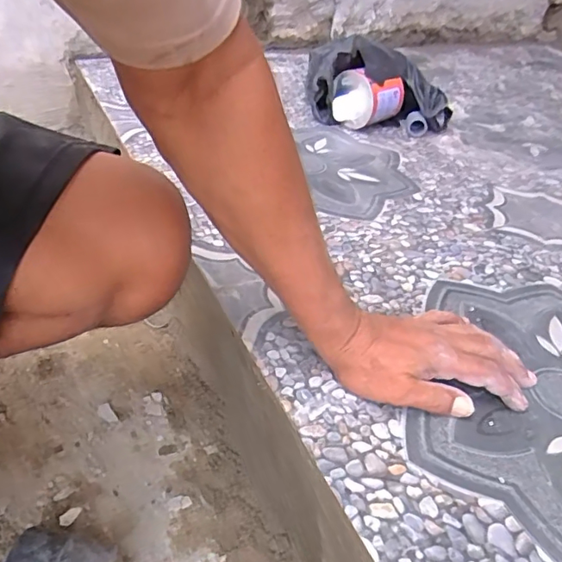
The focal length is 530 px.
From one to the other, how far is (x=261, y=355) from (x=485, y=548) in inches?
9.18

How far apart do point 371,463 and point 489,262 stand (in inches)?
13.88

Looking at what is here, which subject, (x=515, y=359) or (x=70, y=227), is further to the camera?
(x=515, y=359)

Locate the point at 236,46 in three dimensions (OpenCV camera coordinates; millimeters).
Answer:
(-29, -152, 344)

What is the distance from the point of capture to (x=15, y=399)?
0.646m

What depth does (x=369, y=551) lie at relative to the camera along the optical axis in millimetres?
357

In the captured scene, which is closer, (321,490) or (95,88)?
(321,490)

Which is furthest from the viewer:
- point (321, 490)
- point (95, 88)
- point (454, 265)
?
point (95, 88)

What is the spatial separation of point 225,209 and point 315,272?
88mm

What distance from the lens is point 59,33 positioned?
1.124 metres

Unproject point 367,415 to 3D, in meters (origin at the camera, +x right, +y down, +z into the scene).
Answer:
(0.073, 0.113, 0.448)

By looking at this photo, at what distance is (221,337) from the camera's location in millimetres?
596

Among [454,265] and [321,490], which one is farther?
[454,265]

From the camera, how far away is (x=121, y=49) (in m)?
0.308

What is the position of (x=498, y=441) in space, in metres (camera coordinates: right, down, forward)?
(0.180, 0.133, 0.440)

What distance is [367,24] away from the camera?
1.439 metres

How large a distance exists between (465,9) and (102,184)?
151.1 centimetres

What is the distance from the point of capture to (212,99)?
14.05 inches

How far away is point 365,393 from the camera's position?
44.5 centimetres

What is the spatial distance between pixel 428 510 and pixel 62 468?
0.402 meters

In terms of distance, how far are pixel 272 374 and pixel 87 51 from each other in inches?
38.47

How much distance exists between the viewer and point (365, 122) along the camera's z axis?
0.943 metres

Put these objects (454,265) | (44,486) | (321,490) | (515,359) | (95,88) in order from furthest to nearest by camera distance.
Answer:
(95,88)
(454,265)
(44,486)
(515,359)
(321,490)
